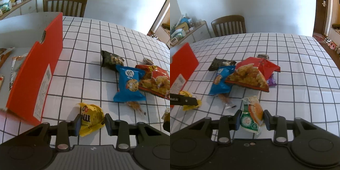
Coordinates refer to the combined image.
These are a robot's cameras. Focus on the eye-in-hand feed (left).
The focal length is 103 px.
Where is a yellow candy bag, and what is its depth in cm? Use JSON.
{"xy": [92, 117], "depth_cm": 13.5}
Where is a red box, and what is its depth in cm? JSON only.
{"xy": [39, 76], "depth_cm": 13.5}
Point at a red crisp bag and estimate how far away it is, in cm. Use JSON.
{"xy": [156, 82], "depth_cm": 18.7}
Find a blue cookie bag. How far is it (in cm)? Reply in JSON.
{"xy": [130, 85], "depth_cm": 18.9}
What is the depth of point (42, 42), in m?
0.123
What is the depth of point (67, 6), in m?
0.698
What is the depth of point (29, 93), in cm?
11.1
